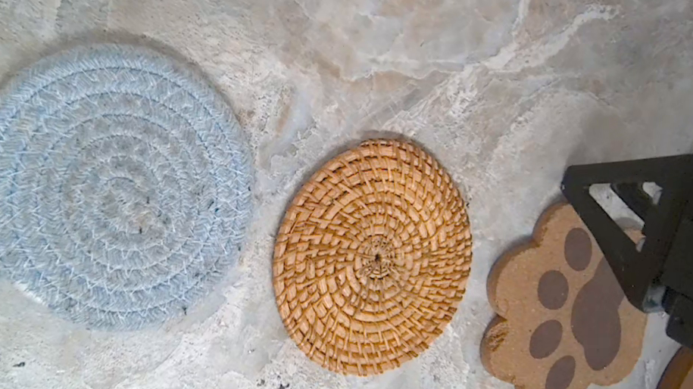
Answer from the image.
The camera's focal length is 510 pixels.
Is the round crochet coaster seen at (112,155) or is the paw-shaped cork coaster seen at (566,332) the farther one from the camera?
paw-shaped cork coaster
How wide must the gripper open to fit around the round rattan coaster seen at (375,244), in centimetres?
10.4
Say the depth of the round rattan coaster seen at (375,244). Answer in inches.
9.5
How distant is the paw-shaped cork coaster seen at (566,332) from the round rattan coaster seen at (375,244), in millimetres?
137
